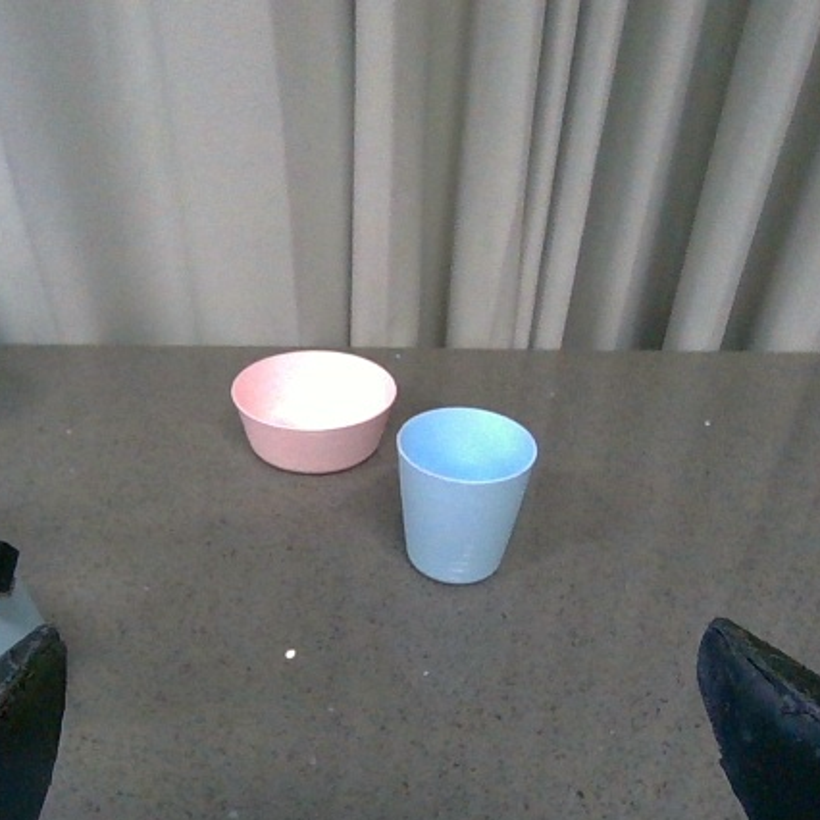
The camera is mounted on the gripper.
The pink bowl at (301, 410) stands 4.3 centimeters high.
